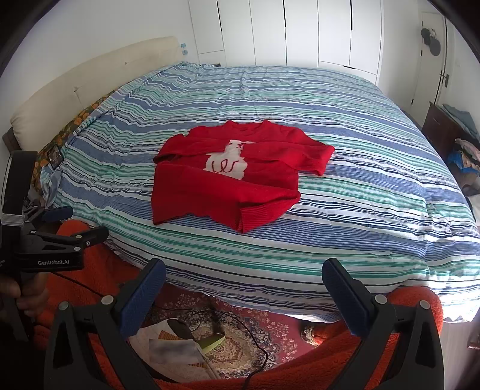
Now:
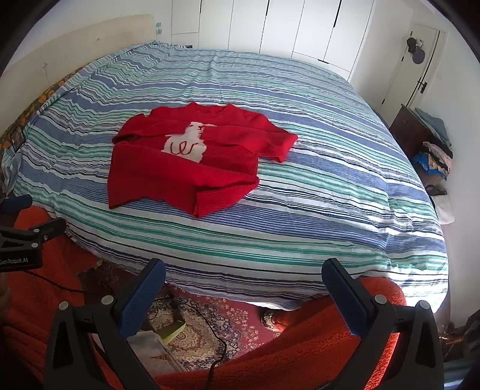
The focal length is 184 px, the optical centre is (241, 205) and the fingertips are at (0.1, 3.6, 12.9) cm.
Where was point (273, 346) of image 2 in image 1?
[310, 357]
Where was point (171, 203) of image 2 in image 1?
[215, 219]
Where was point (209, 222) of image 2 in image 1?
[253, 237]
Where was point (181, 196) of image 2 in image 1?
[225, 212]
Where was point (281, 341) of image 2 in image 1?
[319, 352]
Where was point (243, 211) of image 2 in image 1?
[286, 225]
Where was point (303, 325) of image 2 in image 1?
[341, 336]
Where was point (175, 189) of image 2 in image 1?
[219, 206]
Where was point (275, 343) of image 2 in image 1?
[312, 353]
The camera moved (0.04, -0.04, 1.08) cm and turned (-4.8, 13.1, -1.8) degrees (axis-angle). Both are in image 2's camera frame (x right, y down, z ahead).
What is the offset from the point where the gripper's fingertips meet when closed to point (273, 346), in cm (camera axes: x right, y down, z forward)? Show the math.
In image 1: (310, 357)
Lens distortion: too large to triangulate
Estimated depth ~ 18.2 cm
Right of the camera ~ 4.1 cm
Down from the camera ~ 18.2 cm
Offset = (right, down, depth) - fingertips = (4.1, 18.2, 18.2) - (0.1, 3.6, 12.9) = (4.0, 14.6, 5.3) cm
Between the fingers? no
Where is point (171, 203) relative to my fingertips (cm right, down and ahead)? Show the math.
In image 1: (215, 219)
Lens distortion: small
Without the rotation = (215, 219) rotated by (4.8, -13.1, 1.8) degrees = (170, 202)
Disparity in x = 170 - 171 = -1 px, too small to triangulate
Estimated depth ~ 32.5 cm
Right of the camera ~ -13.1 cm
Down from the camera ~ -0.3 cm
Offset = (right, down, depth) - fingertips = (-13.1, -0.3, 32.5) - (0.1, 3.6, 12.9) = (-13.2, -3.9, 19.6) cm
Between the fingers? no
